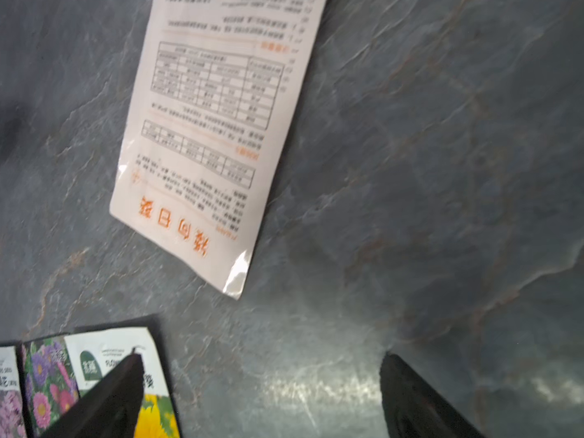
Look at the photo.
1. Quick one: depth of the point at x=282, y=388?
approx. 13.4 centimeters
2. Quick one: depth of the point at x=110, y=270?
approx. 19.0 centimeters
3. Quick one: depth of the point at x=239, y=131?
approx. 13.7 centimeters
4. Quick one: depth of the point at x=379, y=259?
approx. 11.5 centimeters
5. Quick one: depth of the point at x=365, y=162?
approx. 11.6 centimeters
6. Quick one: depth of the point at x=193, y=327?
approx. 15.7 centimeters
